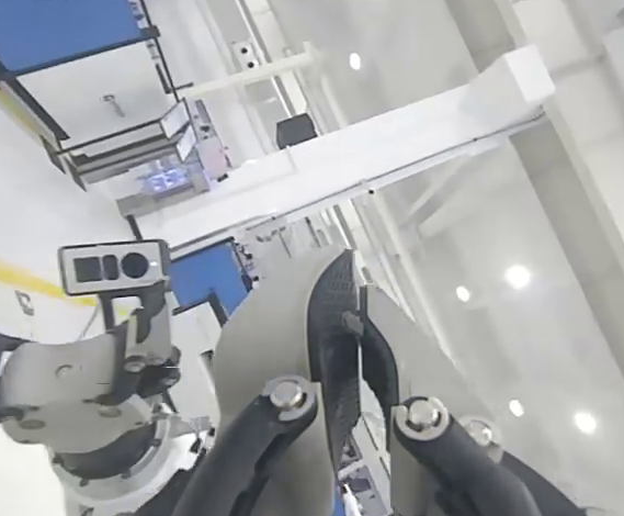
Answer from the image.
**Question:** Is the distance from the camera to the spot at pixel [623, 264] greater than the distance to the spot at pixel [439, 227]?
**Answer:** no

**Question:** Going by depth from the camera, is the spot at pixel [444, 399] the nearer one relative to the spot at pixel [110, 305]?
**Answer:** yes

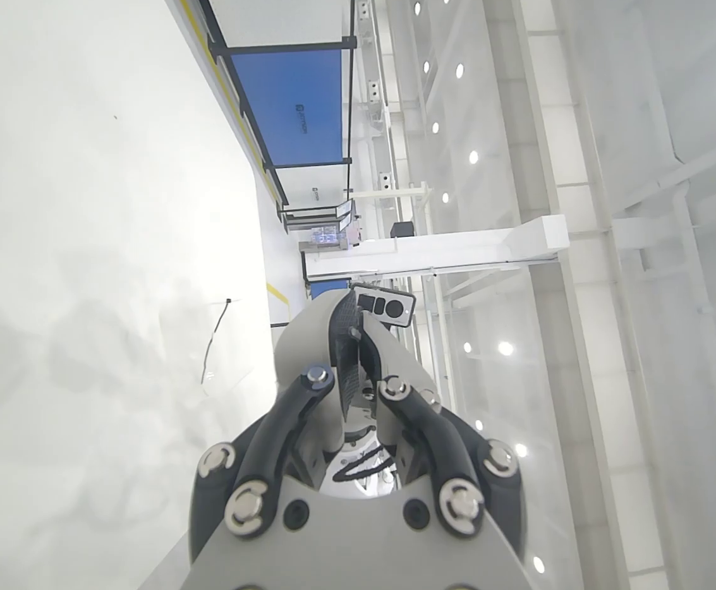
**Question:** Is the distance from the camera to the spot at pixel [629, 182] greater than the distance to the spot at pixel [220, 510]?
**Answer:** yes

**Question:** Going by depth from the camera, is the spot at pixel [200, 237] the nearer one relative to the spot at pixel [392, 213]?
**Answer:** yes

